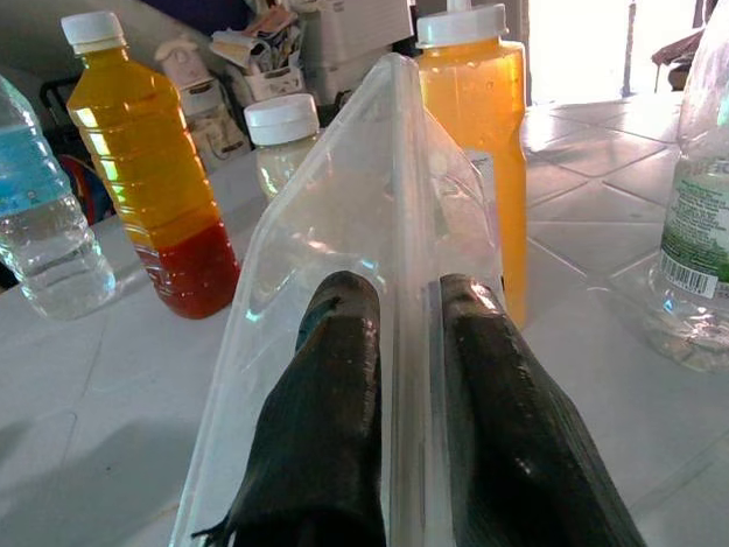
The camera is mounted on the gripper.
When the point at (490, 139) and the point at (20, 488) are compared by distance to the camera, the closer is the point at (490, 139).
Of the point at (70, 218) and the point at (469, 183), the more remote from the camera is the point at (70, 218).
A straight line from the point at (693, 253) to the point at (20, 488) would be 343 millimeters long.
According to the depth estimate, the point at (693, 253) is 209 millimeters from the camera.
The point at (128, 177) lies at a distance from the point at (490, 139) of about 222 millimeters.
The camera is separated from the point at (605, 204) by 382 millimeters.
